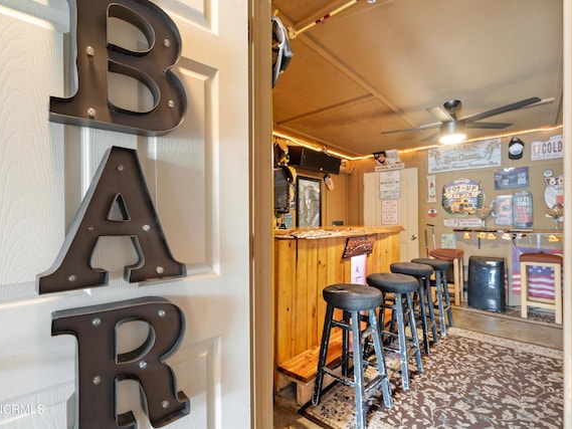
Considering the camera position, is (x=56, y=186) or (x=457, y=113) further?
(x=457, y=113)

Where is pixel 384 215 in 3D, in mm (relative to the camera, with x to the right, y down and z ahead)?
(1892, 22, 5582)

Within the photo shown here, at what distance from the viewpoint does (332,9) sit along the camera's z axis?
1.74m

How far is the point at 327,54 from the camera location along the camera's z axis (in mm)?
2233

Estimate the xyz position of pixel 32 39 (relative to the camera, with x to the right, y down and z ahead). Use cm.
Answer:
(-51, -35, 56)

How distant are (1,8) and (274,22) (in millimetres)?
936

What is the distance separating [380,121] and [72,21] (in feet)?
12.2

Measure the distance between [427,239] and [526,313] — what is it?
167 cm

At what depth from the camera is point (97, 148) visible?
63 centimetres

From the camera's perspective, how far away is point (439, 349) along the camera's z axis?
289 centimetres

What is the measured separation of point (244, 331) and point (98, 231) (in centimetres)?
54

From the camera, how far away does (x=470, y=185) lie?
479 cm

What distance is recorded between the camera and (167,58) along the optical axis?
0.70 m

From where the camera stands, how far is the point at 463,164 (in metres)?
4.88

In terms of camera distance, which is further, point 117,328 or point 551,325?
point 551,325

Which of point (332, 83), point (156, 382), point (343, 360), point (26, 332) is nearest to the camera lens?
point (26, 332)

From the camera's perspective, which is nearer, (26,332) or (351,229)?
(26,332)

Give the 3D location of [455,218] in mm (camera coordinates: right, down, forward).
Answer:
(2843, 70, 4897)

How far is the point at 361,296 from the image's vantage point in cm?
185

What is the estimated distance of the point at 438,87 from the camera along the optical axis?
2.86 meters

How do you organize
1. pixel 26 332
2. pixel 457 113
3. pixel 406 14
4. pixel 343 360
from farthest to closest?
1. pixel 457 113
2. pixel 343 360
3. pixel 406 14
4. pixel 26 332

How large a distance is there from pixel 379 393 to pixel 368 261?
1.38 m

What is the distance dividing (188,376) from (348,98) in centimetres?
298
